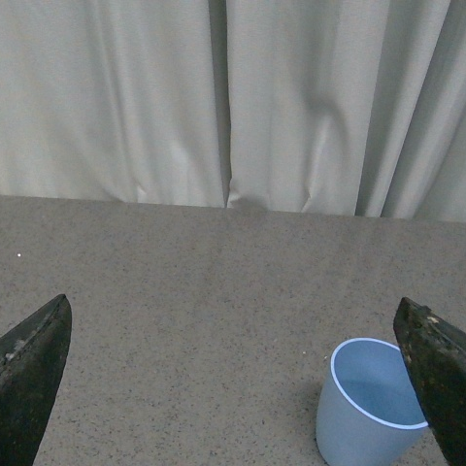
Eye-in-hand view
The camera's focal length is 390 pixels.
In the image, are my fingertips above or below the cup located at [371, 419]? above
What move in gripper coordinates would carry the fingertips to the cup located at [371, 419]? right by 4.3 inches, then down by 6.8 inches, then forward by 3.4 inches
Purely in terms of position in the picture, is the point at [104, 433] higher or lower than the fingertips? lower
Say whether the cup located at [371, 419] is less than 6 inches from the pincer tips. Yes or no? no
